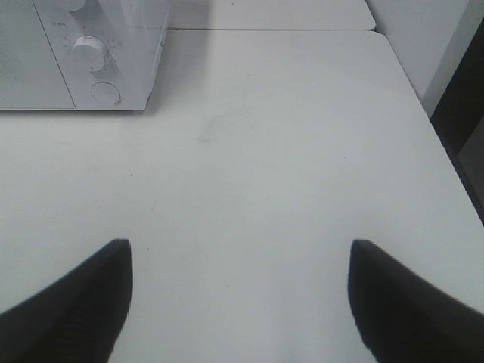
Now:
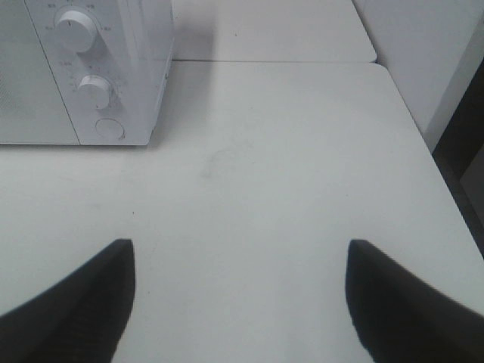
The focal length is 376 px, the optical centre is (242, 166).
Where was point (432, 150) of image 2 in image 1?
[430, 116]
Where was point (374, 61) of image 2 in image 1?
[373, 29]
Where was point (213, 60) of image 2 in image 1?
[210, 29]
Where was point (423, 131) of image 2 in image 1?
[422, 96]
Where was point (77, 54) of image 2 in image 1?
[70, 13]
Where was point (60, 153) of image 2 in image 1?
[56, 119]
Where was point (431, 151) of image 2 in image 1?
[430, 117]
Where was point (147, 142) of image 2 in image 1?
[143, 107]
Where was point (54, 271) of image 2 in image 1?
[53, 230]
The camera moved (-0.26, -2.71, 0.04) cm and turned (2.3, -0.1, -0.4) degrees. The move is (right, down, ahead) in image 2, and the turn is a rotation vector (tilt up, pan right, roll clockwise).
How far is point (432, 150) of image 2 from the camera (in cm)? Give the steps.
Same point in image 1: (430, 116)
Lens distortion: small
Without the rotation = (430, 116) rotated by (-2.3, 0.1, 0.4) degrees = (430, 133)
Parallax in y = 133 - 150 = -17 px
Pixels from centre = 133 - 166 = -33 px
Depth = (focal length · move down - pixels from centre · move ahead) / parallax = (376 · (-2.71) - (-33) · 0.04) / (-17) = (-1018.96 - (-1.32)) / (-17) = -1017.64 / (-17) = 59.9 cm
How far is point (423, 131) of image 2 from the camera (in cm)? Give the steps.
Same point in image 1: (422, 96)
Lens distortion: small
Without the rotation = (422, 96) rotated by (-2.3, 0.1, 0.4) degrees = (422, 113)
Parallax in y = 113 - 131 = -18 px
Pixels from centre = 113 - 166 = -53 px
Depth = (focal length · move down - pixels from centre · move ahead) / parallax = (376 · (-2.71) - (-53) · 0.04) / (-18) = (-1018.96 - (-2.12)) / (-18) = -1016.84 / (-18) = 56.5 cm
